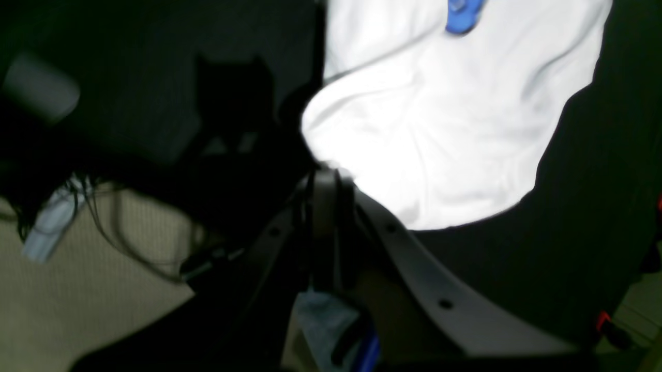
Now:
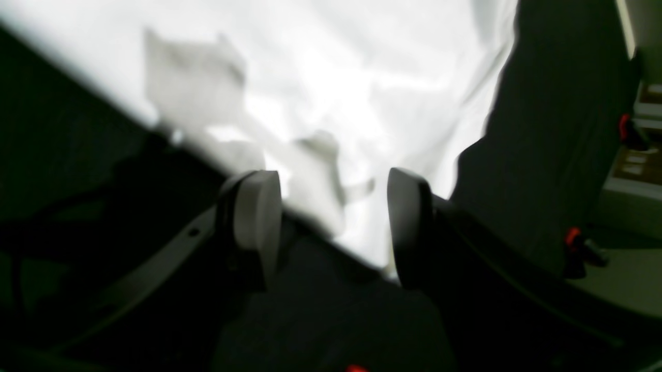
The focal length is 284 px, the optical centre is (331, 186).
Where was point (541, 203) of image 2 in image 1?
[647, 155]
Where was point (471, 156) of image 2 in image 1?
[579, 94]
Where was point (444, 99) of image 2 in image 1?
[560, 30]
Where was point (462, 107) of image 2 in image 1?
[576, 40]
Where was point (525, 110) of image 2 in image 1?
[635, 51]
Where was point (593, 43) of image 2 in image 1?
out of view
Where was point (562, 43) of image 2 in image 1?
out of view
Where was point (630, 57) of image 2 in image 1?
out of view
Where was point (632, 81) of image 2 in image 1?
out of view
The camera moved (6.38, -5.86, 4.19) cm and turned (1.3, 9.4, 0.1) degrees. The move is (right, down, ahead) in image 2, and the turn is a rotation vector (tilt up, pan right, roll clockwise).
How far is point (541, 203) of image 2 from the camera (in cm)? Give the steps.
In image 1: (647, 155)
Lens distortion: too large to triangulate
Estimated depth ≈ 40.4 cm
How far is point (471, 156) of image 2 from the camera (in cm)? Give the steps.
In image 1: (579, 94)
Lens distortion: small
Corrected for the turn = (579, 94) rotated by (-1.3, -9.4, -0.1) degrees = (505, 111)
Shift in y = 111 - 156 = -45 px
Pixels from centre = 111 - 186 = -75 px
Depth = (focal length × move down - pixels from centre × move ahead) / shift = (284 × (-5.86) - (-75) × 4.19) / (-45) = (-1664.24 - (-314.25)) / (-45) = -1349.99 / (-45) = 30.0 cm
